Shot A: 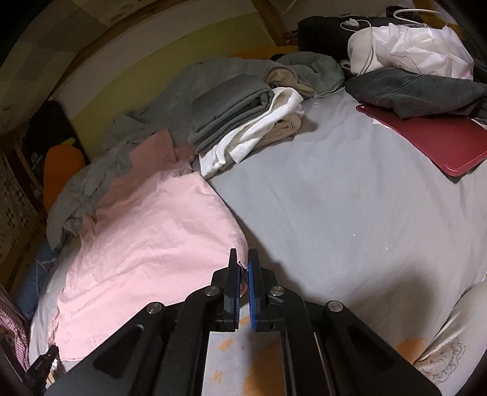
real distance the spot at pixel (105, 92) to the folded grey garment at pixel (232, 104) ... 40.5 inches
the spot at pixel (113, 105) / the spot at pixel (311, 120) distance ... 42.4 inches
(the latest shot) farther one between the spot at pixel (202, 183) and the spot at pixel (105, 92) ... the spot at pixel (105, 92)
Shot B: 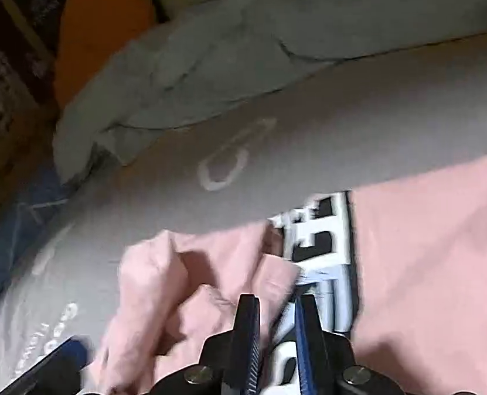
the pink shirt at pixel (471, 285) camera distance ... 5.2 inches
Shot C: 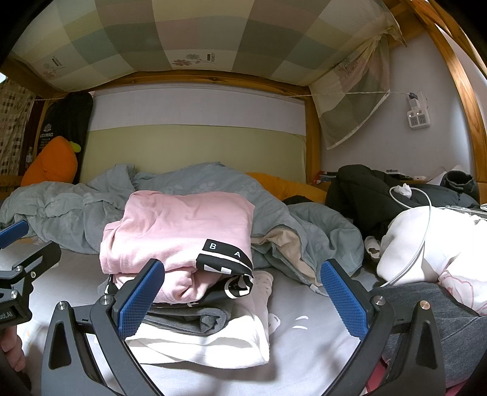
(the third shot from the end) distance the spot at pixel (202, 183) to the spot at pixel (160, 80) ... 37.3 inches
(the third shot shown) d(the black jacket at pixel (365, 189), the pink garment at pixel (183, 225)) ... 16.6 inches
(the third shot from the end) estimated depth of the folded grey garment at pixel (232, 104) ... 10.1 inches
